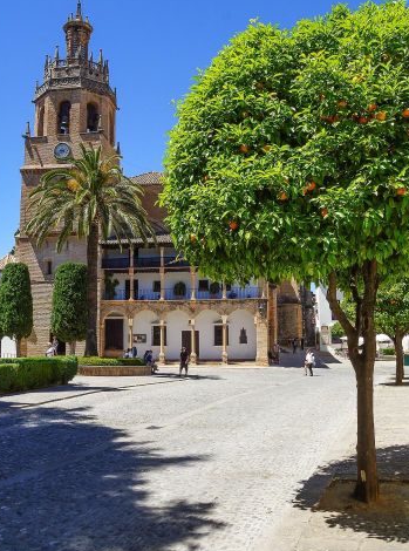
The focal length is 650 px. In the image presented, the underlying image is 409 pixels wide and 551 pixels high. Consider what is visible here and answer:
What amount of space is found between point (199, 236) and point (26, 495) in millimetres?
3808

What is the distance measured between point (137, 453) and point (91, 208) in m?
20.8

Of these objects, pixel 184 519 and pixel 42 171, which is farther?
pixel 42 171

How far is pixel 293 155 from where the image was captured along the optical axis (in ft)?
21.2

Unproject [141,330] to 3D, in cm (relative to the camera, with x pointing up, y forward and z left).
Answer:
(-392, 4731, 459)

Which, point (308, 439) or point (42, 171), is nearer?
point (308, 439)

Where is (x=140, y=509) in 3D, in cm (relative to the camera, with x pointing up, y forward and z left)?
(-258, 735, 72)

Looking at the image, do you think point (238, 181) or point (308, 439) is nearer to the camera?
point (238, 181)

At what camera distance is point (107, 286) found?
47.0 m

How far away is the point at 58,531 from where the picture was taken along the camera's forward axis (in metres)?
6.42

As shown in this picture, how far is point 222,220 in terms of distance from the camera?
6.70 m

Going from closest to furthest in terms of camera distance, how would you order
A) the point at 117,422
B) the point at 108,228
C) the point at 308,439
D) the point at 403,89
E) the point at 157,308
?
1. the point at 403,89
2. the point at 308,439
3. the point at 117,422
4. the point at 108,228
5. the point at 157,308

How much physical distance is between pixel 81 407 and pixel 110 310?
2869 centimetres

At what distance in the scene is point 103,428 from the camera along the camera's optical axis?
550 inches

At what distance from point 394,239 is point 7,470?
21.1 feet

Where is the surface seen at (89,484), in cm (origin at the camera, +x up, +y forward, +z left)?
(-270, 855, 149)

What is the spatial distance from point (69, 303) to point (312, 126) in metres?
30.9

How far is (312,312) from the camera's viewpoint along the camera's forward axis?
67645 mm

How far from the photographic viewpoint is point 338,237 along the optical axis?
615 centimetres

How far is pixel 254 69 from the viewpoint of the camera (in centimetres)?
703

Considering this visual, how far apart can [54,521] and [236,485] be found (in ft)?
8.48

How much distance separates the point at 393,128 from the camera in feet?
20.5

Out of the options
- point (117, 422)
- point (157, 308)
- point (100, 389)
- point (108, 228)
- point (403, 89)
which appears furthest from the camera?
point (157, 308)
